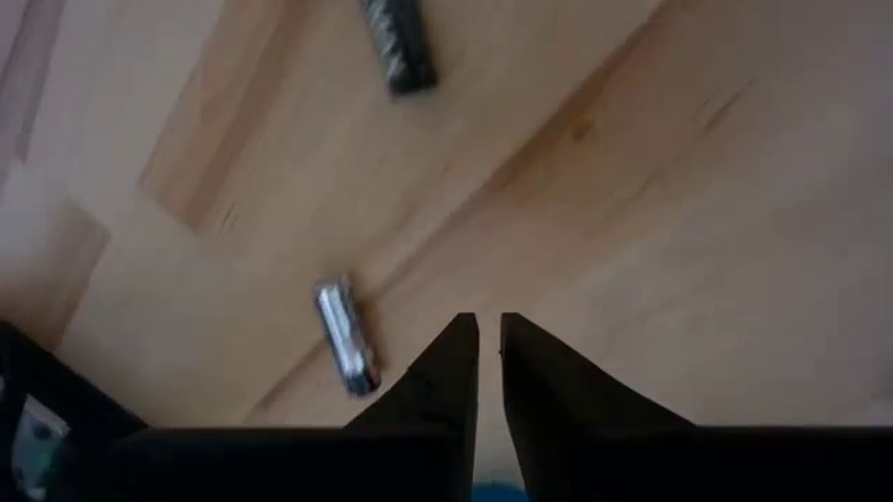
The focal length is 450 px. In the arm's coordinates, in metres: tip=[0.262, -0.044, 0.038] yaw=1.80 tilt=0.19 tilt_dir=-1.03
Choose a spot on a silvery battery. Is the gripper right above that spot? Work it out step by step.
Silvery battery: pixel (343, 335)
Where the gripper would land: (505, 258)
Offset right in the picture ≈ -0.059 m
Offset up in the picture ≈ -0.034 m
Picture right, in the arm's axes = (cos(yaw), sin(yaw)) = (cos(1.80), sin(1.80)) = (-0.227, 0.974)
Picture up, in the arm's axes = (-sin(yaw), cos(yaw)) = (-0.974, -0.227)
Move = offset right × picture right + offset up × picture up = -0.059 × (-0.227, 0.974) + (-0.034) × (-0.974, -0.227) = (0.047, -0.050) m
New position = tip + move = (0.262, -0.044) + (0.047, -0.050) = (0.309, -0.094) m
Distance to move = √(0.047² + (-0.050)²) = 0.069 m
Lined up (within 0.02 m)? 0.069 ≥ 0.02, so no
